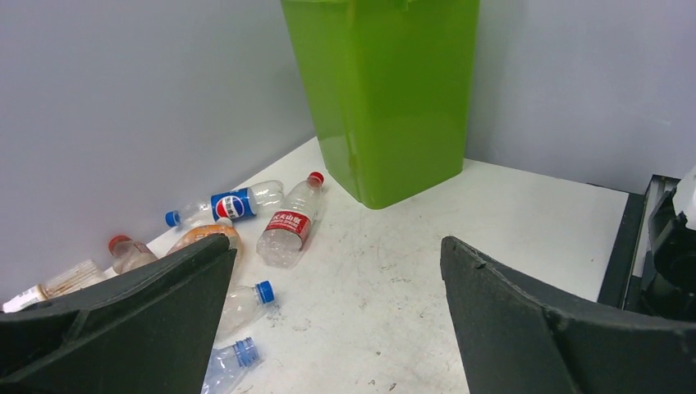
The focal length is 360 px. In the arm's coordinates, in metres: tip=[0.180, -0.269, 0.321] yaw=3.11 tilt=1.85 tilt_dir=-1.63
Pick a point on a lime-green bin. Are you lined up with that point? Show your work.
Lime-green bin: at (385, 49)
Spot straight below the gripper: below the picture
Offset right in the picture ≈ 0.053 m
Offset up in the picture ≈ 0.424 m
Picture right, in the arm's axes = (cos(yaw), sin(yaw)) = (cos(3.11), sin(3.11)) = (-1.000, 0.032)
Picture up, in the arm's axes = (-sin(yaw), cos(yaw)) = (-0.032, -1.000)
Move = offset right × picture right + offset up × picture up = 0.053 × (-1.000, 0.032) + 0.424 × (-0.032, -1.000) = (-0.067, -0.422) m
New position = tip + move = (0.180, -0.269) + (-0.067, -0.422) = (0.113, -0.691) m
Length of the move = √((-0.067)² + (-0.422)²) = 0.427 m
Lined up (within 0.02 m)? 0.427 ≥ 0.02, so no
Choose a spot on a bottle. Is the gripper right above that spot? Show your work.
Bottle: at (283, 237)
Spot straight below the gripper: below the picture
Offset right in the picture ≈ -0.138 m
Offset up in the picture ≈ 0.332 m
Picture right, in the arm's axes = (cos(yaw), sin(yaw)) = (cos(3.11), sin(3.11)) = (-1.000, 0.032)
Picture up, in the arm's axes = (-sin(yaw), cos(yaw)) = (-0.032, -1.000)
Move = offset right × picture right + offset up × picture up = -0.138 × (-1.000, 0.032) + 0.332 × (-0.032, -1.000) = (0.127, -0.336) m
New position = tip + move = (0.180, -0.269) + (0.127, -0.336) = (0.307, -0.605) m
Length of the move = √(0.127² + (-0.336)²) = 0.359 m
Lined up (within 0.02 m)? 0.359 ≥ 0.02, so no
